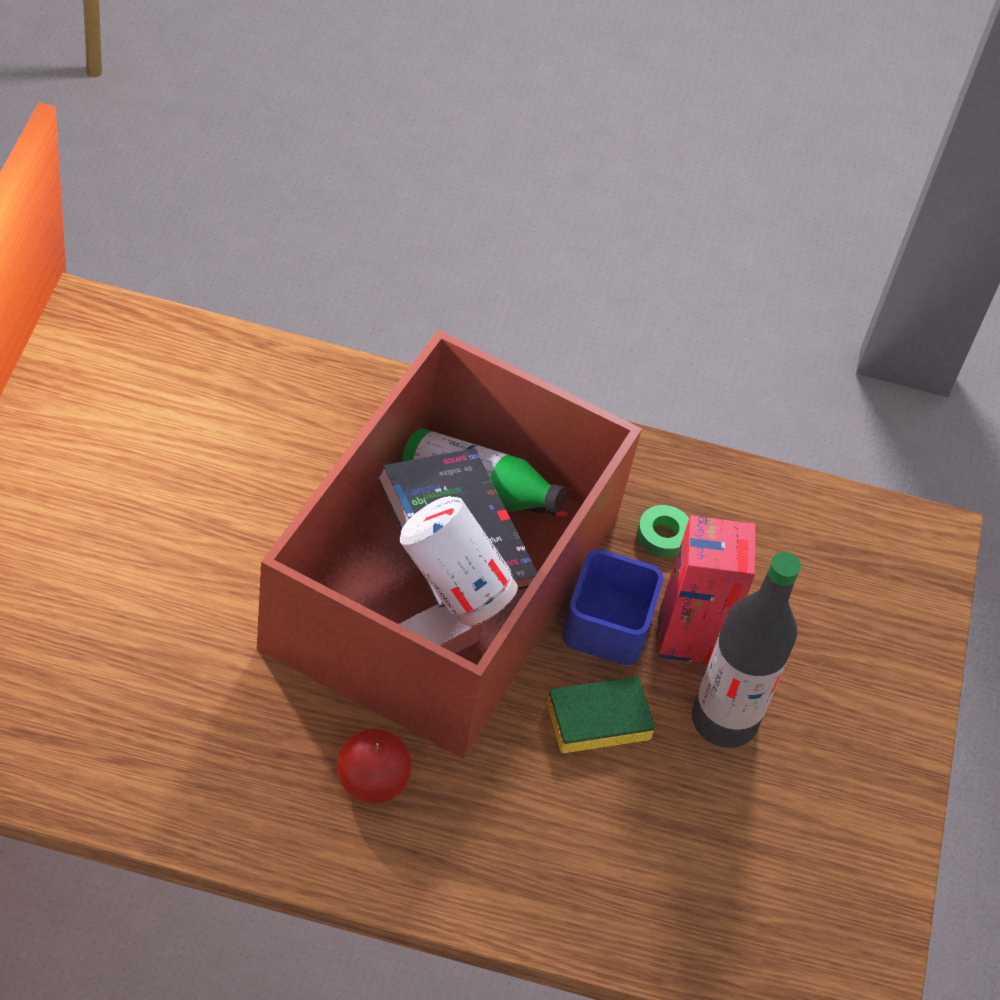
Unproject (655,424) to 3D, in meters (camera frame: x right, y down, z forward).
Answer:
(0.259, -0.126, 3.586)

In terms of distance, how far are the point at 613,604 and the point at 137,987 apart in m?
0.935

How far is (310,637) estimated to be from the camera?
2.285 meters

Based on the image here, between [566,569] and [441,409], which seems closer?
[566,569]

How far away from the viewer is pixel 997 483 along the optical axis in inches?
141.63

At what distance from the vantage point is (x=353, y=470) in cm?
235.1

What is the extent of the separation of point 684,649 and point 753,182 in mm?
1747

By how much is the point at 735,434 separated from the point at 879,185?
691 mm

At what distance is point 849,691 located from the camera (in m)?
2.420

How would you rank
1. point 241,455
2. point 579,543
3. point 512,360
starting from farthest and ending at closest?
point 512,360, point 241,455, point 579,543

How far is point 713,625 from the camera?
235.5cm

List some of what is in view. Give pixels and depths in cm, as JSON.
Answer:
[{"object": "box", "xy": [705, 586], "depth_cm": 229.7}]

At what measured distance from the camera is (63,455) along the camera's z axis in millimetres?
2485

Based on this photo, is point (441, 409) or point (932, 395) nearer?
point (441, 409)

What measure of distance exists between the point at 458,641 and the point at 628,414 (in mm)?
1289

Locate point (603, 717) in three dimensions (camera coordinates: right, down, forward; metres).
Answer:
(0.112, 0.236, 2.330)

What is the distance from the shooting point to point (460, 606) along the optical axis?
224.1 cm

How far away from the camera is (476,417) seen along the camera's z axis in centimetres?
250.5
